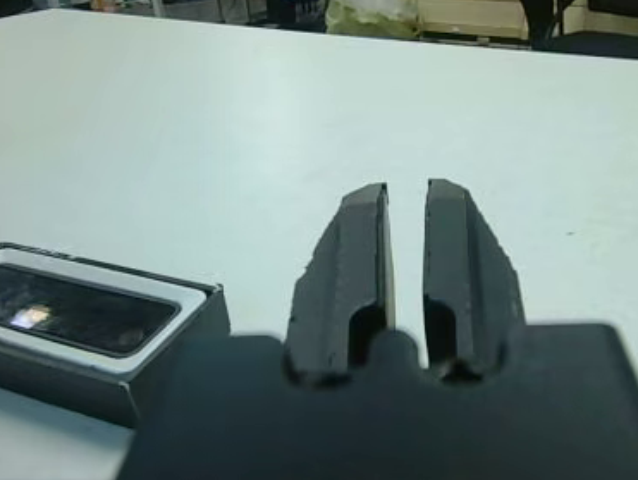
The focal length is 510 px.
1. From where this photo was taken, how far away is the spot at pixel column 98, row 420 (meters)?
0.183
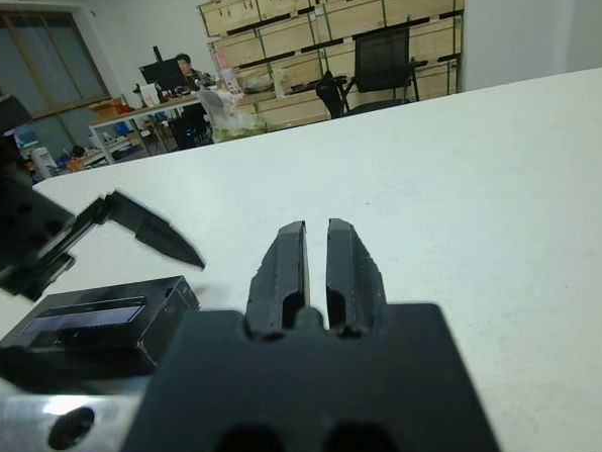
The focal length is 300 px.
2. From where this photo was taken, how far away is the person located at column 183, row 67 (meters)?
3.362
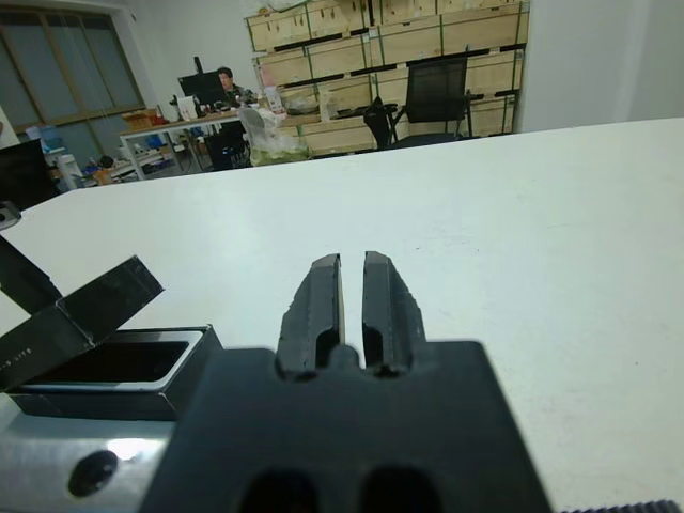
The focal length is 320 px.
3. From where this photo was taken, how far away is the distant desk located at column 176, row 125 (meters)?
2.694
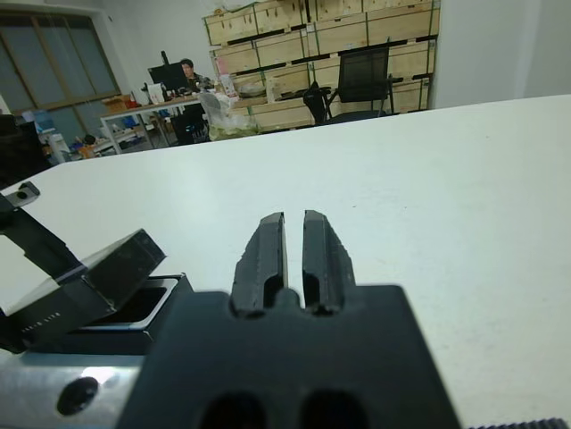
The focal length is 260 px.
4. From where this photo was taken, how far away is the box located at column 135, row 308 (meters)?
0.169
